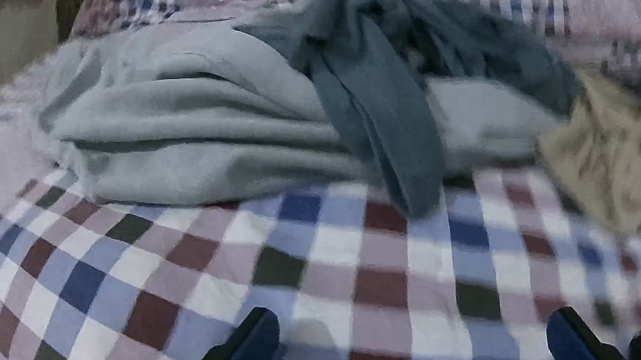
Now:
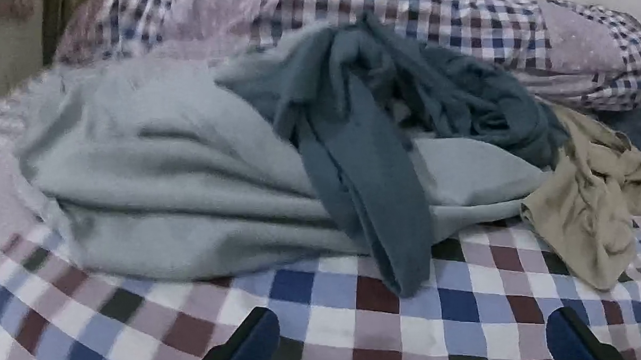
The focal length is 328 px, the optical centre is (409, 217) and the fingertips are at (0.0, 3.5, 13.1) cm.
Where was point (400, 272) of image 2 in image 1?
[409, 194]
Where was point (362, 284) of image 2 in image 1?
[371, 208]
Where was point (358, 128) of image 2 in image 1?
[372, 65]
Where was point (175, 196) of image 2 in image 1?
[188, 127]
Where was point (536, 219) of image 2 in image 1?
[550, 161]
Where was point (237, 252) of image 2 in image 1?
[248, 176]
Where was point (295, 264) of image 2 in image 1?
[304, 189]
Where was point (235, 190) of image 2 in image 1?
[248, 119]
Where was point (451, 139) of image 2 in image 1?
[465, 80]
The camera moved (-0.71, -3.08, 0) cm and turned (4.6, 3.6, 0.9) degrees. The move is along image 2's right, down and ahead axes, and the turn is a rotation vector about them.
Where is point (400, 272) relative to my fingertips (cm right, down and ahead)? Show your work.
In image 1: (409, 194)
Lens distortion: small
Corrected for the turn = (409, 194) rotated by (-4.6, -3.6, -0.9) degrees = (388, 221)
Parallax in y = 221 - 272 = -51 px
Pixels from centre = 221 - 217 = 4 px
Depth = (focal length * move down - pixels from centre * move ahead) / parallax = (328 * (-3.08) - 4 * 0) / (-51) = (-1010.24 - 0) / (-51) = -1010.24 / (-51) = 19.8 cm
Right of the camera = (x - centre x) * depth / focal length = (400 - 409) * 19.8 / 328 = -0.5 cm
Down from the camera = (y - centre y) * depth / focal length = (272 - 217) * 19.8 / 328 = 3.3 cm
Offset = (right, down, depth) - fingertips = (-0.5, 3.3, 19.8) - (0.0, 3.5, 13.1) = (-0.5, -0.2, 6.7) cm
Would closing now pinch that exact spot? no
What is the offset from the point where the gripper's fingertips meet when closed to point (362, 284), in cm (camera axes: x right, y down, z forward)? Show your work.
In image 1: (371, 208)
Lens distortion: small
Corrected for the turn = (371, 208) rotated by (-4.6, -3.6, -0.9) degrees = (350, 235)
Parallax in y = 235 - 284 = -49 px
Pixels from centre = 235 - 217 = 18 px
Depth = (focal length * move down - pixels from centre * move ahead) / parallax = (328 * (-3.08) - 18 * 0) / (-49) = (-1010.24 - 0) / (-49) = -1010.24 / (-49) = 20.6 cm
Right of the camera = (x - centre x) * depth / focal length = (362 - 409) * 20.6 / 328 = -3.0 cm
Down from the camera = (y - centre y) * depth / focal length = (284 - 217) * 20.6 / 328 = 4.2 cm
Offset = (right, down, depth) - fingertips = (-3.0, 4.2, 20.6) - (0.0, 3.5, 13.1) = (-3.0, 0.7, 7.5) cm
Would closing now pinch that exact spot? no
